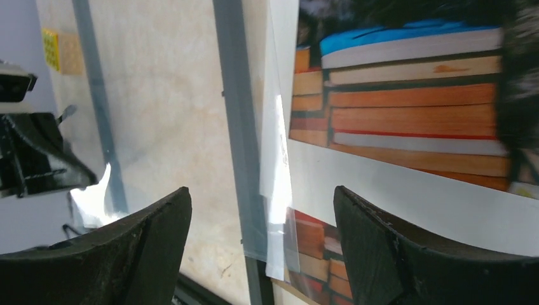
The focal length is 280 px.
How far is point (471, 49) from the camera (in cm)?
11.6
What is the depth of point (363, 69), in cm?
14.9
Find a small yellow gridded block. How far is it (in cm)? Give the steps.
Location: (62, 50)
Edges: (62, 33), (62, 74)
Size in pixels = 74 − 33 = 41 px
Physical size ≈ 6.5 cm
Depth = focal length × physical size ÷ size in pixels = 280 × 6.5 ÷ 41 = 44.4 cm
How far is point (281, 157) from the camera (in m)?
0.201
